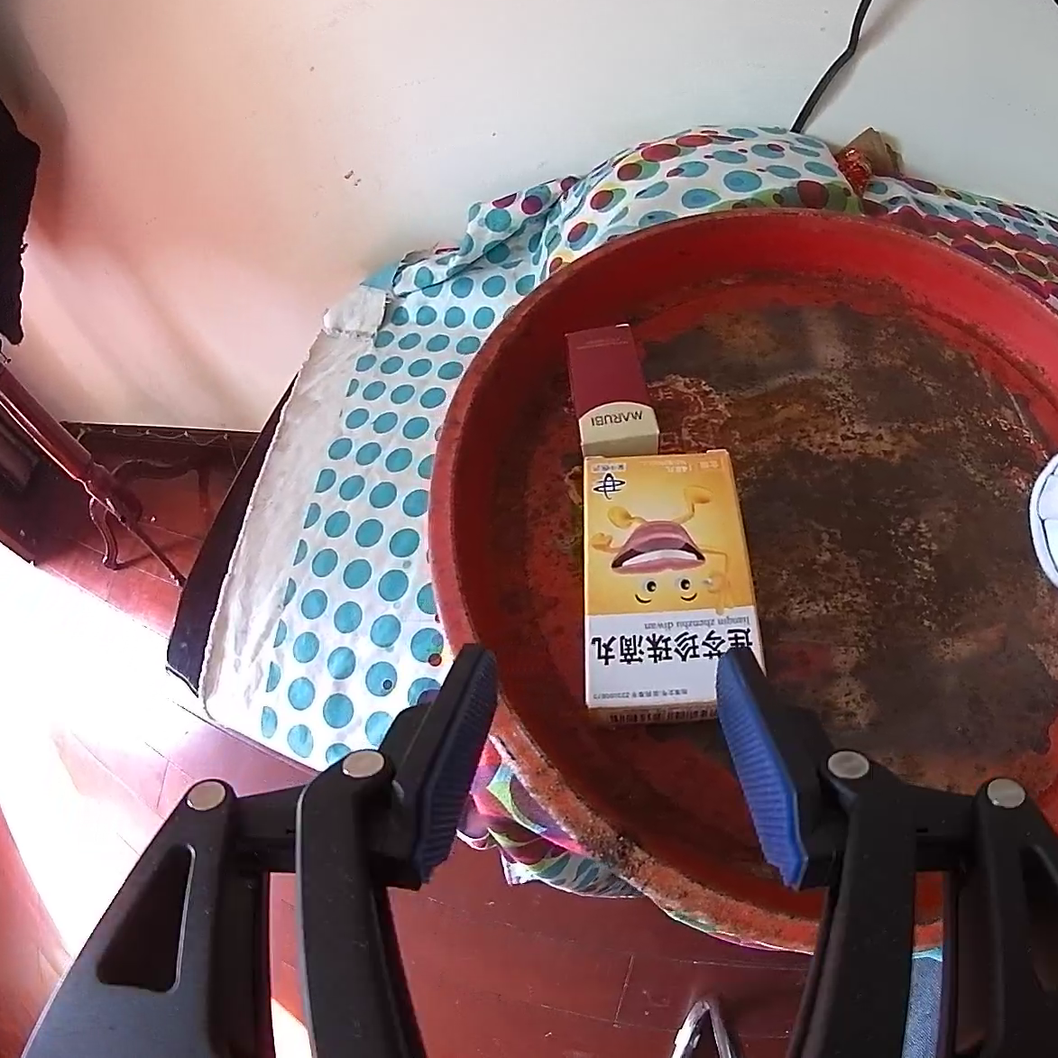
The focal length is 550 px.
The distance separating the red round tray near (886, 391) and the small yellow box near (666, 555) is roughly six inches.
The small yellow box near (666, 555) appears at a camera distance of seven inches.
The small yellow box near (666, 555) measures two inches across.
The distance from the camera to the red round tray near (886, 391) comes out to nine inches.
